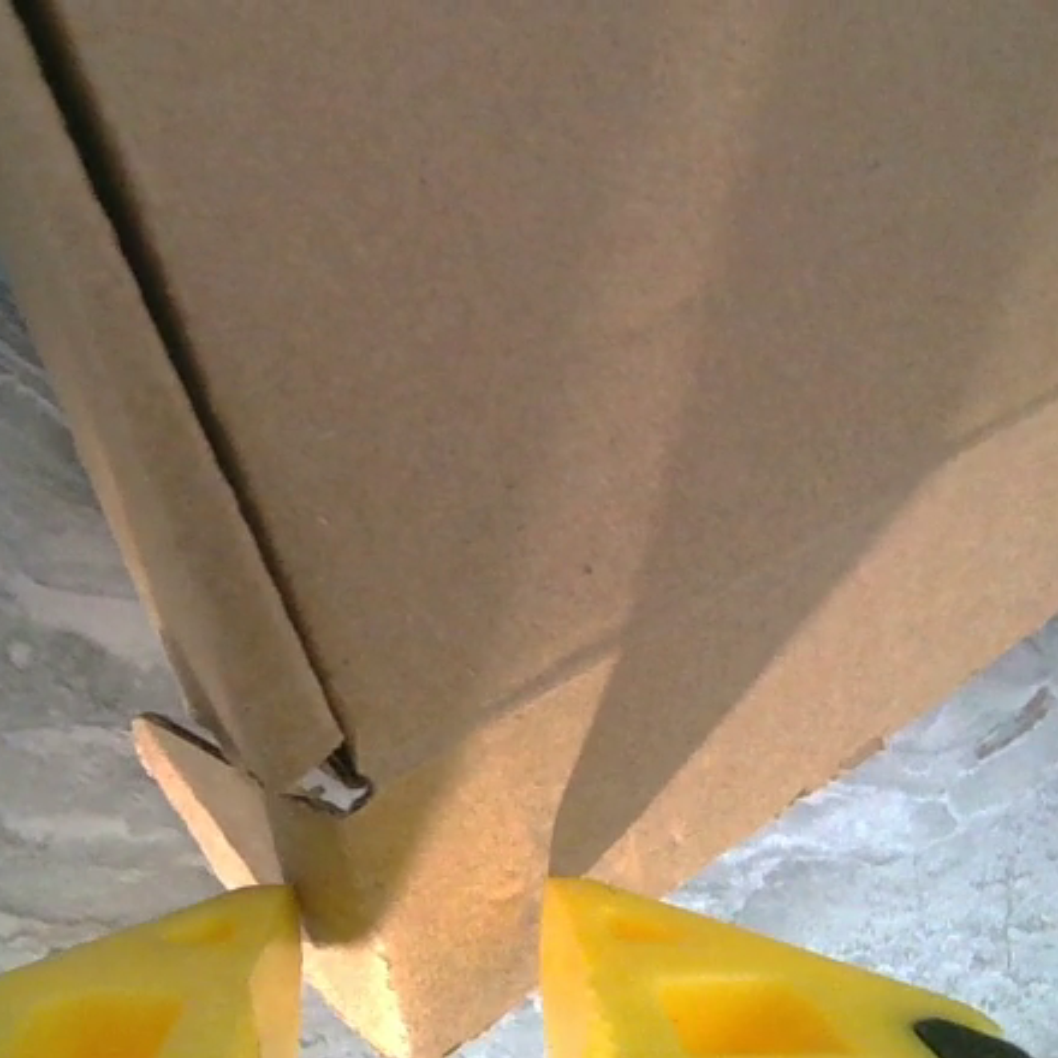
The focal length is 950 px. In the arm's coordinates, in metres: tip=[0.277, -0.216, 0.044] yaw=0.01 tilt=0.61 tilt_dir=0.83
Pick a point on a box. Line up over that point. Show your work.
Box: at (580, 359)
Where the gripper would land: (414, 933)
Offset right in the picture ≈ 0.012 m
Offset up in the picture ≈ 0.055 m
Picture right, in the arm's axes = (cos(yaw), sin(yaw)) = (cos(0.01), sin(0.01)) = (1.000, 0.010)
Picture up, in the arm's axes = (-sin(yaw), cos(yaw)) = (-0.010, 1.000)
Move = offset right × picture right + offset up × picture up = 0.012 × (1.000, 0.010) + 0.055 × (-0.010, 1.000) = (0.011, 0.055) m
New position = tip + move = (0.277, -0.216) + (0.011, 0.055) = (0.288, -0.161) m
Distance to move = √(0.011² + 0.055²) = 0.056 m
Lined up to begin with (within 0.02 m)? 0.056 ≥ 0.02, so no
